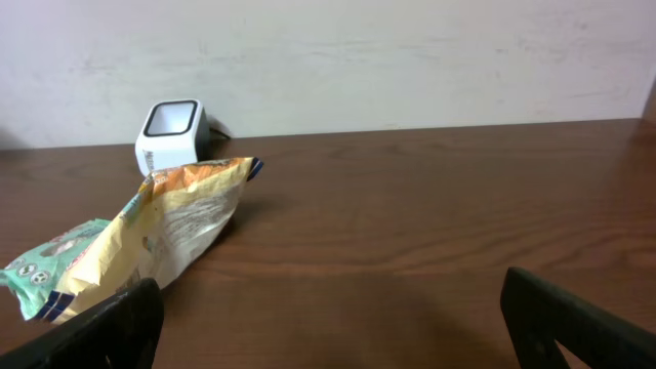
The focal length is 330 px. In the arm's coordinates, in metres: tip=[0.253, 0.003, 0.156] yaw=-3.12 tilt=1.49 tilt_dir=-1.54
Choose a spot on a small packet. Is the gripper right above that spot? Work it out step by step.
Small packet: pixel (69, 273)
Where the gripper would land: below the picture
Error right in the picture: about -0.182 m
Error up in the picture: about 0.100 m
Picture right, in the arm's axes = (cos(yaw), sin(yaw)) = (cos(-3.12), sin(-3.12)) = (-1.000, -0.022)
Picture up, in the arm's axes = (-sin(yaw), cos(yaw)) = (0.022, -1.000)
Move = error right * picture right + error up * picture up = -0.182 * (-1.000, -0.022) + 0.100 * (0.022, -1.000) = (0.184, -0.096) m
Goal = tip + move = (0.253, 0.003) + (0.184, -0.096) = (0.437, -0.093) m
Length of the move = sqrt(0.184^2 + (-0.096)^2) = 0.208 m
Lined up (within 0.02 m)? 0.208 >= 0.02, so no
